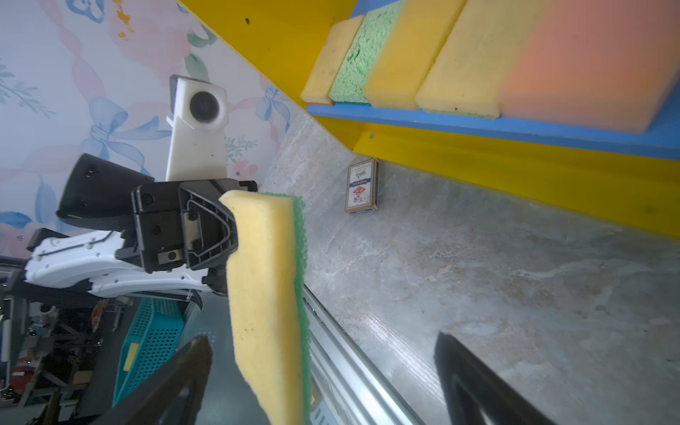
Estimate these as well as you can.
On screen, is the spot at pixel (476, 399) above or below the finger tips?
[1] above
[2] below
2

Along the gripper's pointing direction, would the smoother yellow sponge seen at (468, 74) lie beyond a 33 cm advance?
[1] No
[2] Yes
1

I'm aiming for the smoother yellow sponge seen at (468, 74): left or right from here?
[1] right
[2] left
1

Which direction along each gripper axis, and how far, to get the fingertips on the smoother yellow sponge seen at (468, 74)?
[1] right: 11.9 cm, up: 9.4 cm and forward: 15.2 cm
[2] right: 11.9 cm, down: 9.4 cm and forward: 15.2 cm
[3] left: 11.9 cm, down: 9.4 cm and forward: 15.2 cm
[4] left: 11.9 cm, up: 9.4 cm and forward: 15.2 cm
1

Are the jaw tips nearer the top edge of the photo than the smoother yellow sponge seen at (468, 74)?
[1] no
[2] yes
1

